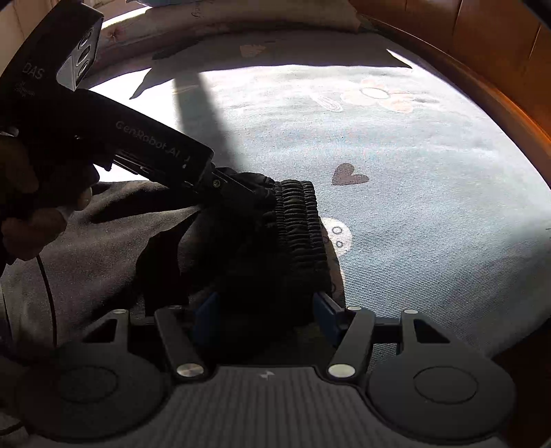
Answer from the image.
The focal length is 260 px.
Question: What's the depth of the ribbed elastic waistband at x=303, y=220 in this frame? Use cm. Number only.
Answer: 20.6

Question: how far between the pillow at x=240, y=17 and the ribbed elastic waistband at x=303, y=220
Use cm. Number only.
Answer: 90.1

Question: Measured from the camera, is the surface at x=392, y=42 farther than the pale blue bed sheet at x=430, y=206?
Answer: yes

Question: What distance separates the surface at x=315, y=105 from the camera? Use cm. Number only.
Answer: 36.9

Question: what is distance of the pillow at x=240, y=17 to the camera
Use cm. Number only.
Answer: 66.0

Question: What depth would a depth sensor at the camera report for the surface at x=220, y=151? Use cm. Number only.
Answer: 31.6

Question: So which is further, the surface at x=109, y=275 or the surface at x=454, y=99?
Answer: surface at x=454, y=99

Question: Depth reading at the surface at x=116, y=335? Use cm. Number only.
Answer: 6.8

